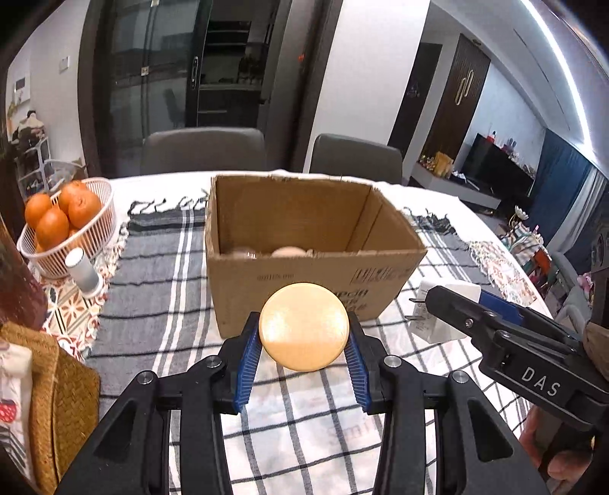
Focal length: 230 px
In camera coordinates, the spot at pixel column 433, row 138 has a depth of 225 cm.
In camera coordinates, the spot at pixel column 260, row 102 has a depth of 132 cm.
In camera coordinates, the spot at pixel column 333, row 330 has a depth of 10 cm.
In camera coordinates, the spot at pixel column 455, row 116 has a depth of 200 cm.
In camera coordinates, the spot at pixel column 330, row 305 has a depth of 10 cm.
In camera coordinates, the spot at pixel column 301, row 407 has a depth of 23 cm.
